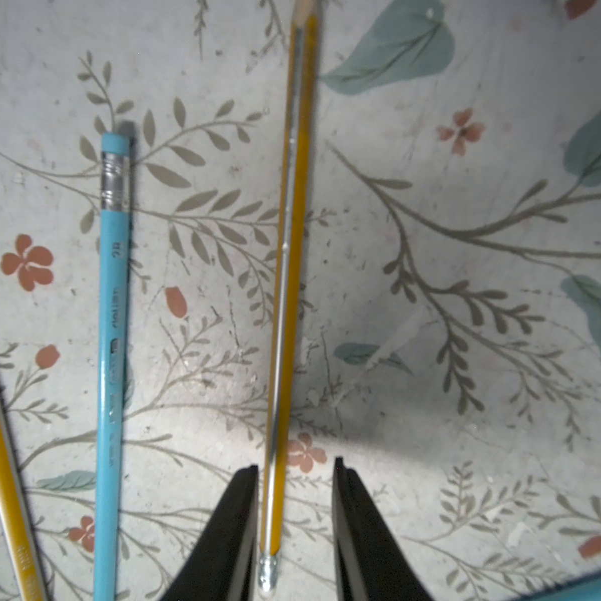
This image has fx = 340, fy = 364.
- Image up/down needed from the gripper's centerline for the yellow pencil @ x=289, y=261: Up
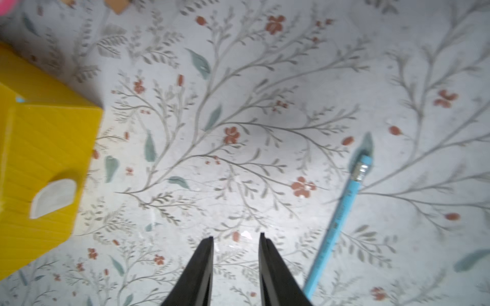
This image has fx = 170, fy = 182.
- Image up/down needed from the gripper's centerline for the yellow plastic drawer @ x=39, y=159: Up
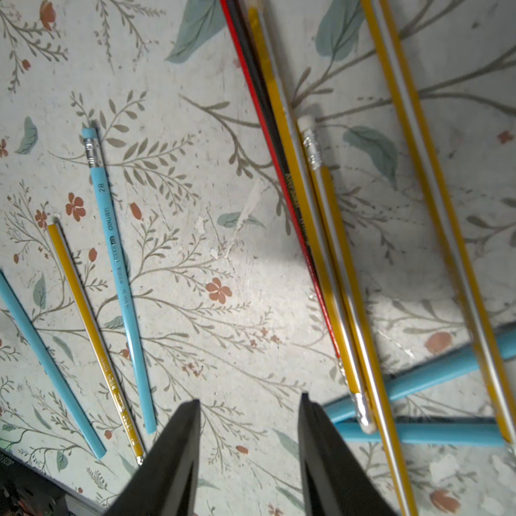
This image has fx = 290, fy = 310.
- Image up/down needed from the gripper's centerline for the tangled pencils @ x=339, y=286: Up
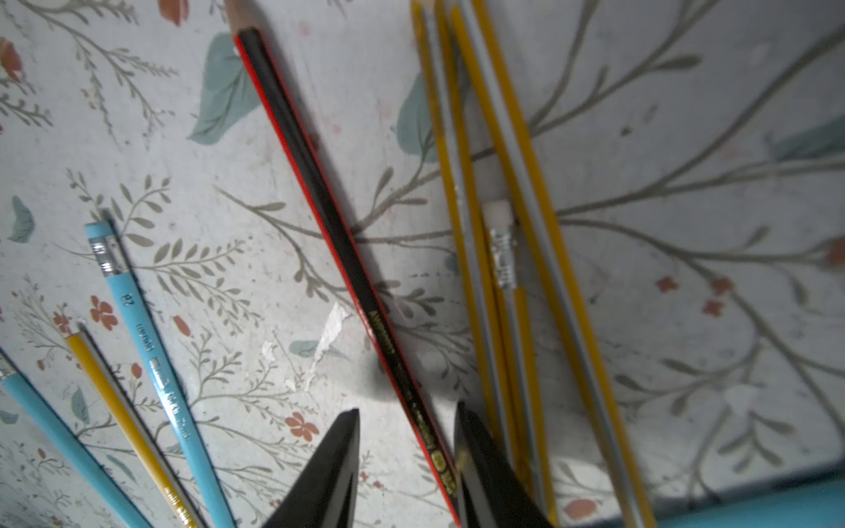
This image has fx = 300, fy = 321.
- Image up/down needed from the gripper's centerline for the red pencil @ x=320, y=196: Up
